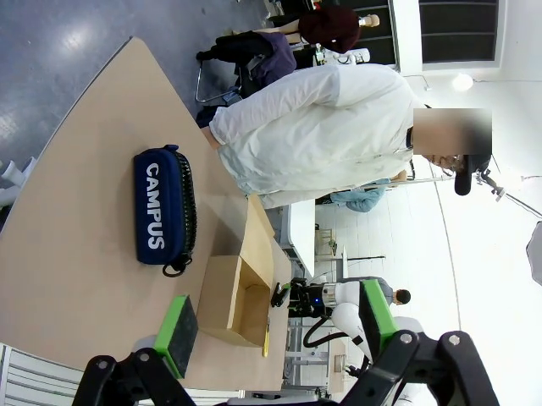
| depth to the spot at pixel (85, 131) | 40.8 centimeters |
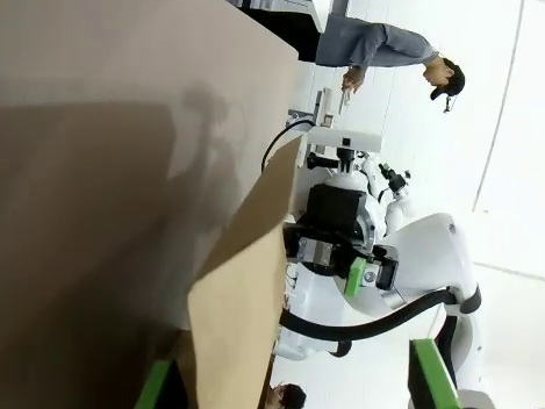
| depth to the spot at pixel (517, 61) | 333.0 centimeters |
